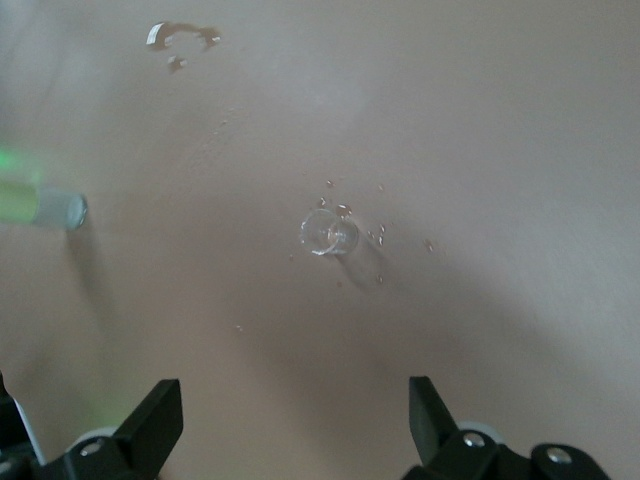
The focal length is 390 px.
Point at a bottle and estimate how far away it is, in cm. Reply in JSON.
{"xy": [50, 207], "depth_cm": 67.9}
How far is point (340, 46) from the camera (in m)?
0.512
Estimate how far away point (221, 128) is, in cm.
59.7
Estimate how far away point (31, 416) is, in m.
0.773
